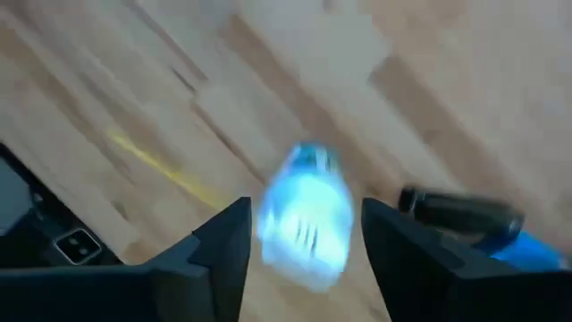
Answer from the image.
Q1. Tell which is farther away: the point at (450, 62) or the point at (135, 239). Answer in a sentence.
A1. The point at (135, 239) is deeper.

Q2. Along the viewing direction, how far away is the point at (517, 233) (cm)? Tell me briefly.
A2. 33.2 cm, roughly.

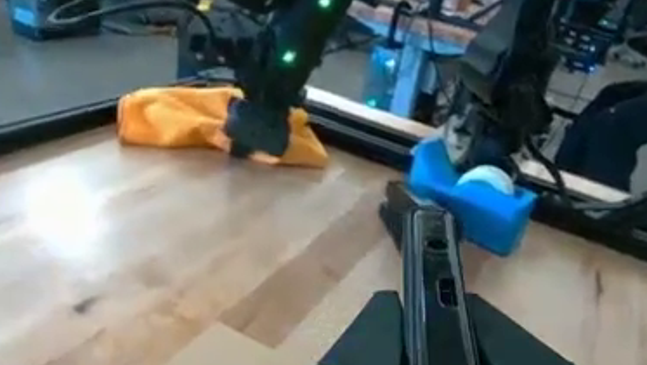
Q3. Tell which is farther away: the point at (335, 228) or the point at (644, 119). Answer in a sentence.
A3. The point at (644, 119) is deeper.

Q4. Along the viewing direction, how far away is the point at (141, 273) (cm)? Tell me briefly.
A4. 39.7 cm, roughly.

